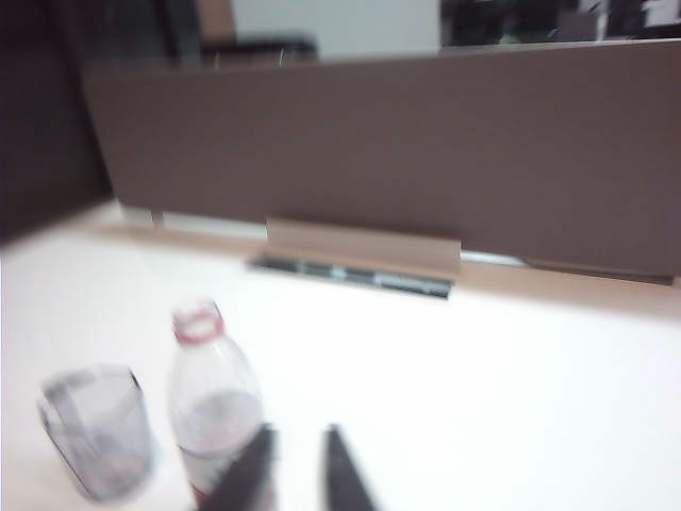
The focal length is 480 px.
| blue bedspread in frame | NO |
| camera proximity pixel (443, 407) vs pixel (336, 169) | Pixel (443, 407) |
